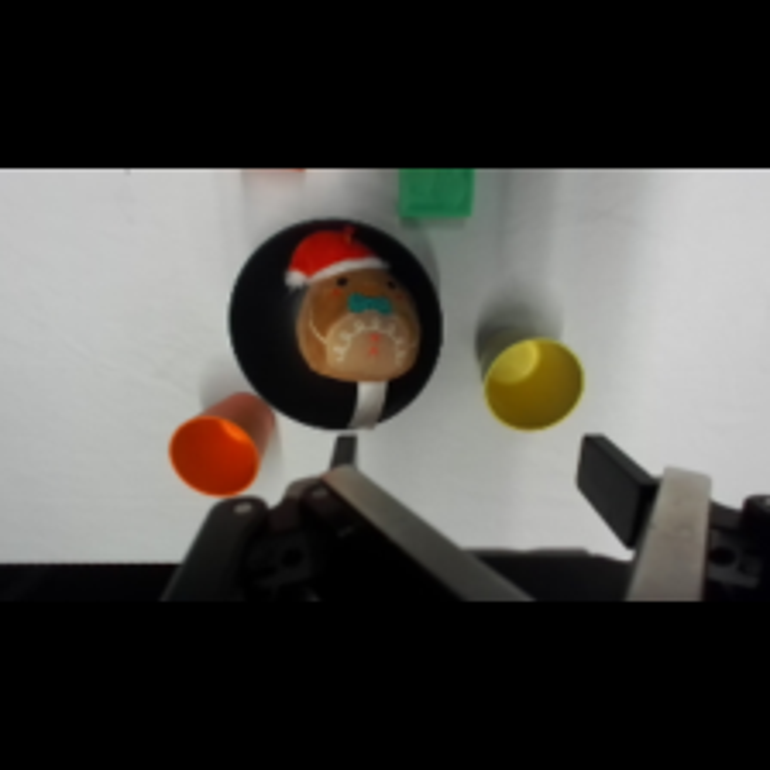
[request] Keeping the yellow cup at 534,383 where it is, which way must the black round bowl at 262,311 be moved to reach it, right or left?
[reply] Right
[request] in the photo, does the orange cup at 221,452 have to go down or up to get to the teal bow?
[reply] Up
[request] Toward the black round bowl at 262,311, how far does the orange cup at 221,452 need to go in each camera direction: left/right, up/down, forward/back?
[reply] 5.8 centimetres to the right; 13.2 centimetres up; 5.5 centimetres back
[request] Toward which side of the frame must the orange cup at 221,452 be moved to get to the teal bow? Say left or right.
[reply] Right
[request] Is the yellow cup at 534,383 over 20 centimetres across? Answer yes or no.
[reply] No
